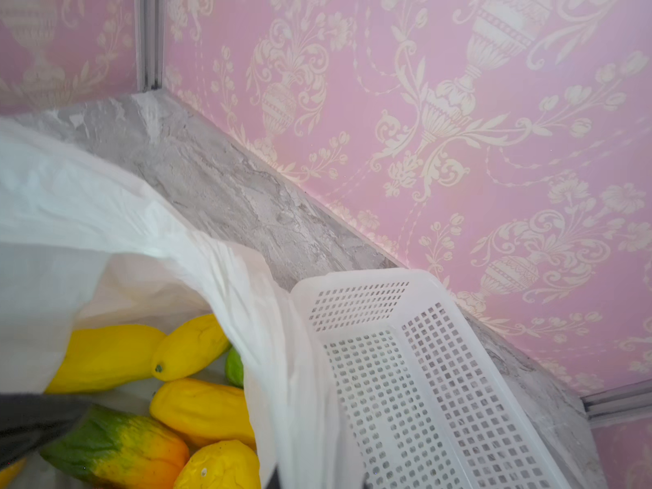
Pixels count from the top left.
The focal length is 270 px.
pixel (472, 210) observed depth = 51 centimetres
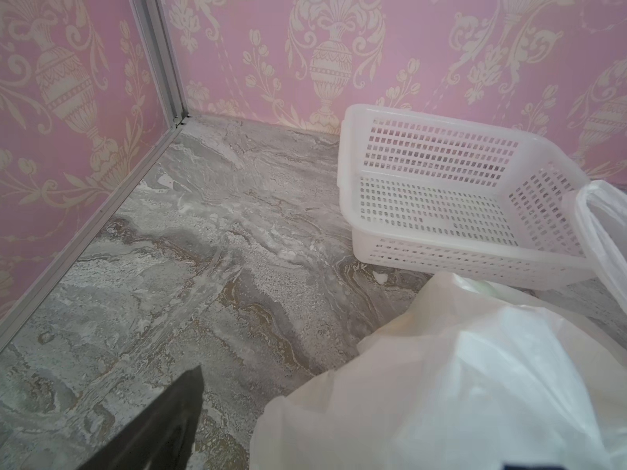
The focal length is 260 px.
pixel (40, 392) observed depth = 25 centimetres
